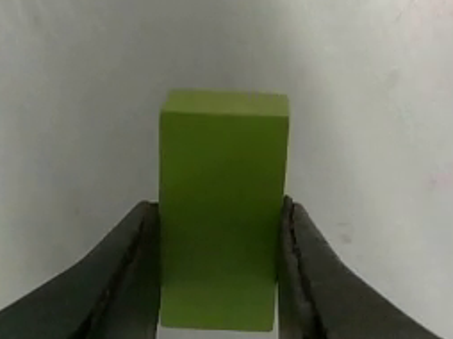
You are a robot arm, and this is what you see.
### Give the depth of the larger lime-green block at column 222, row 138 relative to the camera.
about 13.2 centimetres

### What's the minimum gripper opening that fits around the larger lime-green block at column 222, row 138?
about 2.4 centimetres

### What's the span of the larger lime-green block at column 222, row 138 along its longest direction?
about 5.1 centimetres

